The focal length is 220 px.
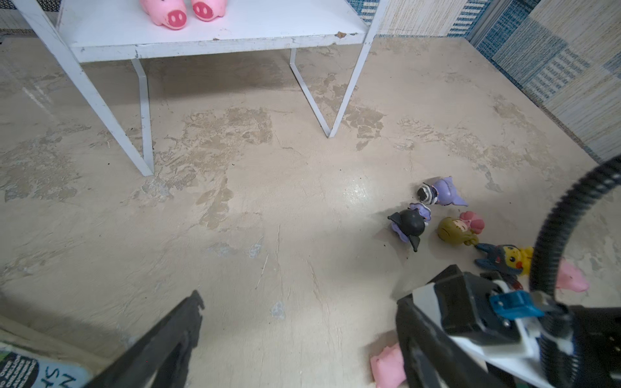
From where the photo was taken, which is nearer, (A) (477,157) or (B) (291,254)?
(B) (291,254)

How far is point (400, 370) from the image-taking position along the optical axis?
22.4 cm

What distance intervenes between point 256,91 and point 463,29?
0.713 meters

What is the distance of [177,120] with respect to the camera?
354 millimetres

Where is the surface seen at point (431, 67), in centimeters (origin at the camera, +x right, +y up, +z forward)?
(34.6, 28.9, 56.0)

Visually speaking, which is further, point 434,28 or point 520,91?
point 434,28

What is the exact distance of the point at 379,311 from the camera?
25.9 cm

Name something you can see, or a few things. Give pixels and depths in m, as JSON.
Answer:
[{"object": "blond doll", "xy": [458, 228], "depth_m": 0.293}]

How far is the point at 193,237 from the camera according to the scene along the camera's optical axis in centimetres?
26.9

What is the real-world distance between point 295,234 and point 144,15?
10.32 inches

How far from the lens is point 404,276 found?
284 millimetres

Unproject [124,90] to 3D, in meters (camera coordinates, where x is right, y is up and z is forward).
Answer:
(-0.294, 0.154, 0.369)

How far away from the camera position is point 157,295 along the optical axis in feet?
0.770

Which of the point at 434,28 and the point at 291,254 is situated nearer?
the point at 291,254

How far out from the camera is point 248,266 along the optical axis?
263 mm

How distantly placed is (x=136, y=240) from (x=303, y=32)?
0.288m

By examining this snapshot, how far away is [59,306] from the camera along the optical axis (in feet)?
0.714

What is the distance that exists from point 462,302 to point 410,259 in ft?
0.585
